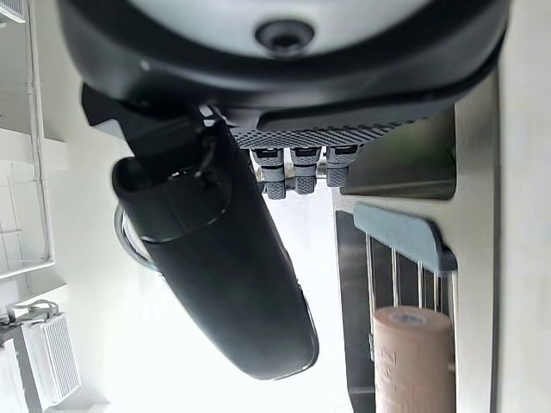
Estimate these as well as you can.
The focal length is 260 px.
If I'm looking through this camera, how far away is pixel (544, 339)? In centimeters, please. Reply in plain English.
From where the picture was taken, pixel (544, 339) is about 6.8 cm away.
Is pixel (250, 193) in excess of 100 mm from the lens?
no
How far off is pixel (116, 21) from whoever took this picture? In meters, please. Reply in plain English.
Pixel (116, 21) appears at a camera distance of 0.040 m.
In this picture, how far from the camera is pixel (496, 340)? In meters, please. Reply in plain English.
Measured from the camera, pixel (496, 340) is 0.086 m away.
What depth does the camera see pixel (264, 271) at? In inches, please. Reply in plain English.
The z-distance from the camera to pixel (264, 271) is 2.6 in.
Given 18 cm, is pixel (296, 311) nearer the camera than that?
yes
